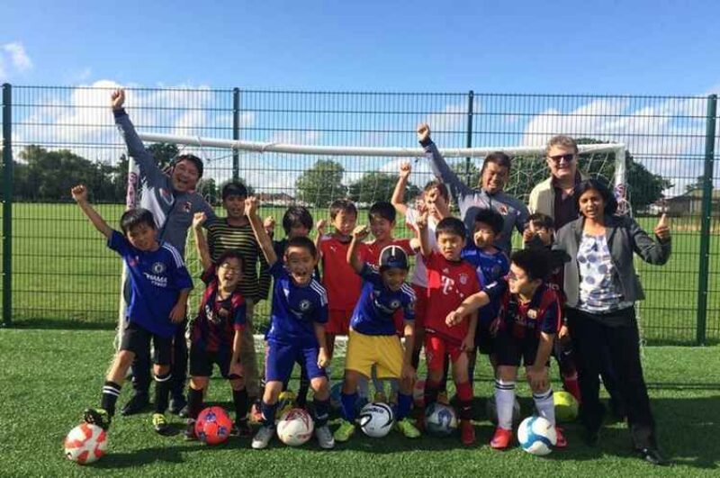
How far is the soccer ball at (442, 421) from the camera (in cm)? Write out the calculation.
Edge pixels: (424, 419), (457, 419)
Physical size ≈ 24.1 cm
Size in pixels = 457 - 424 = 33 px
Focal length ≈ 540 px
Distance from the camera = focal length · physical size / size in pixels = 540 · 24.1 / 33 = 394.4 cm
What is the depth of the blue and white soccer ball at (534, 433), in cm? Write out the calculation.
Edge pixels: (536, 415), (536, 455)
Physical size ≈ 26.6 cm
Size in pixels = 455 - 415 = 40 px
Distance from the camera = focal length · physical size / size in pixels = 540 · 26.6 / 40 = 359.1 cm
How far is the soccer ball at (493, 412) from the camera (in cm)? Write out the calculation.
Edge pixels: (486, 411), (521, 411)
Physical size ≈ 27.4 cm
Size in pixels = 521 - 486 = 35 px
Distance from the camera = focal length · physical size / size in pixels = 540 · 27.4 / 35 = 422.7 cm
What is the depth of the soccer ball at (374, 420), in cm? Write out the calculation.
Edge pixels: (377, 402), (377, 438)
Physical size ≈ 25.6 cm
Size in pixels = 438 - 402 = 36 px
Distance from the camera = focal length · physical size / size in pixels = 540 · 25.6 / 36 = 384.0 cm
